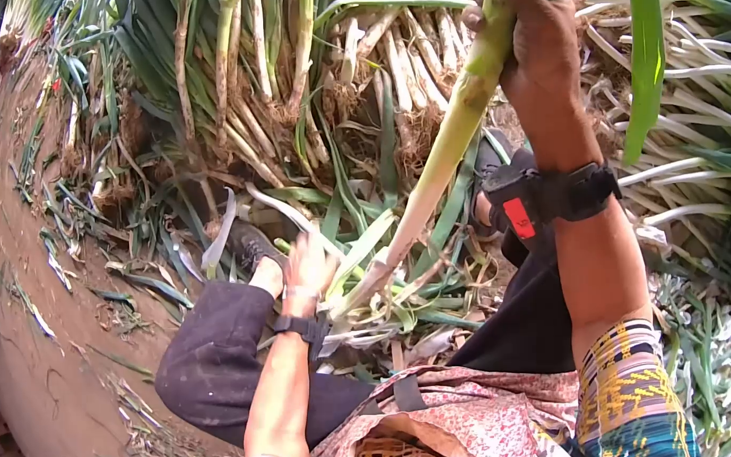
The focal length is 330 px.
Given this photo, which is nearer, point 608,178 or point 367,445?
point 608,178

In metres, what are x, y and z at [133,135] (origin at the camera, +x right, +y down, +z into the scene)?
(-0.685, -0.251, 0.755)

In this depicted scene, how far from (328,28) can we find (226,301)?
1.924 feet

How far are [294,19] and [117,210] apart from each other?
87.5cm

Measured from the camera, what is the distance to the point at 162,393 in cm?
36.3

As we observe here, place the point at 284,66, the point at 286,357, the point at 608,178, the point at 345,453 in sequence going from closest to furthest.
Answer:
1. the point at 608,178
2. the point at 345,453
3. the point at 286,357
4. the point at 284,66

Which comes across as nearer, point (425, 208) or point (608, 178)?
point (608, 178)

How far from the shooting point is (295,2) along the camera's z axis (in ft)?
1.70

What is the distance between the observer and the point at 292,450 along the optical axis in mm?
295

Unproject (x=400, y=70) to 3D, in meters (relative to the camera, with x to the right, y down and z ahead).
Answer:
(0.073, -0.320, 0.607)

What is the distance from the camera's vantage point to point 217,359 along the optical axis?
16.91 inches

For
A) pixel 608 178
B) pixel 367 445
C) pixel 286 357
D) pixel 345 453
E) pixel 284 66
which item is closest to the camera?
pixel 608 178

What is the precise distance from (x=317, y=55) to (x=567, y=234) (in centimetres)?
61.7

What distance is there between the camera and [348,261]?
0.64m

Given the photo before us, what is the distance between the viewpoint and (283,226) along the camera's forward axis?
0.79m

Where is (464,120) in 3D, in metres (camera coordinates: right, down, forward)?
(0.073, -0.078, 0.223)

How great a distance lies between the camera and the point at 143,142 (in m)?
0.79

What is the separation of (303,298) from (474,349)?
0.23 meters

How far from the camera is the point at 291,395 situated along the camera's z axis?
0.35 metres

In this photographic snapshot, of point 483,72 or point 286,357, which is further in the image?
point 286,357

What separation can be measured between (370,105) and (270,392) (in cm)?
58.4

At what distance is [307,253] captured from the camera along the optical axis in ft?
1.62

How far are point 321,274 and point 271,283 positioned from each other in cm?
26.7
